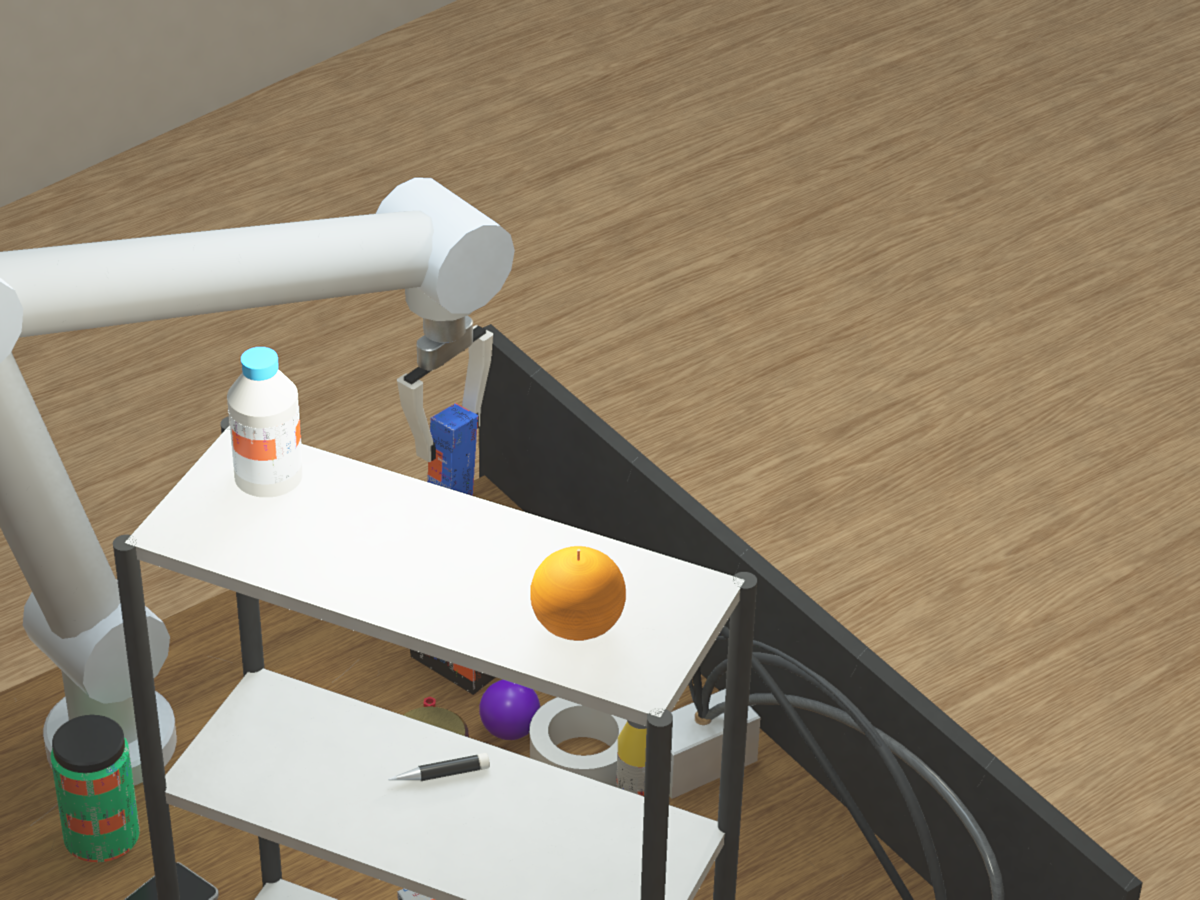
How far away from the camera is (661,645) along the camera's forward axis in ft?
7.35

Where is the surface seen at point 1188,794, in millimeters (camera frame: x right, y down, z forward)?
(823, 482, 3875)

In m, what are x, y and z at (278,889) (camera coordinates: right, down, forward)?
(-0.327, 0.447, 2.814)

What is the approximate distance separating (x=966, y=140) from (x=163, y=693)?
8.412 ft

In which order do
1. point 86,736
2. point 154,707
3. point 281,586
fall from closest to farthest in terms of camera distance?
point 281,586, point 154,707, point 86,736

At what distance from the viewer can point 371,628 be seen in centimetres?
226.0

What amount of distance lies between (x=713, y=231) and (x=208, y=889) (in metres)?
2.35

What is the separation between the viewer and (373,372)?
459.6 centimetres

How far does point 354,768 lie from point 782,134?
9.326 ft

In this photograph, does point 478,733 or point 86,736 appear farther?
point 478,733

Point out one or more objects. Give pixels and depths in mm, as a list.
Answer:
- marker [445,768]: 2522 mm
- bottle [264,427]: 2328 mm

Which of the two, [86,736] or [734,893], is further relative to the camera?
[86,736]

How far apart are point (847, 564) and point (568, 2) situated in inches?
68.75

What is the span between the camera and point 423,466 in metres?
4.41

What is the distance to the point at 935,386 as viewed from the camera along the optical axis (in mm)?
4590

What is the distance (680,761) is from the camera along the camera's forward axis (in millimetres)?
2910

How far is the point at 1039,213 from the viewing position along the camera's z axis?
4990mm

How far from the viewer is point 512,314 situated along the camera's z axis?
472.8 cm
